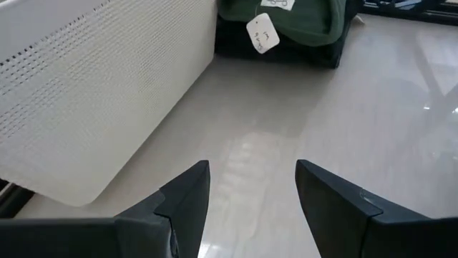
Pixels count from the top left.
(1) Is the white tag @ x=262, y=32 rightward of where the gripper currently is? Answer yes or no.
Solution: Yes.
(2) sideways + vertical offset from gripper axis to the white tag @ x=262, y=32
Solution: Right: 3.5 centimeters / up: 7.5 centimeters.
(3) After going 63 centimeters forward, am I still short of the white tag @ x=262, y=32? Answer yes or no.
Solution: No.
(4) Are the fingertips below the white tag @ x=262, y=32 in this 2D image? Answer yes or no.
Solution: Yes.
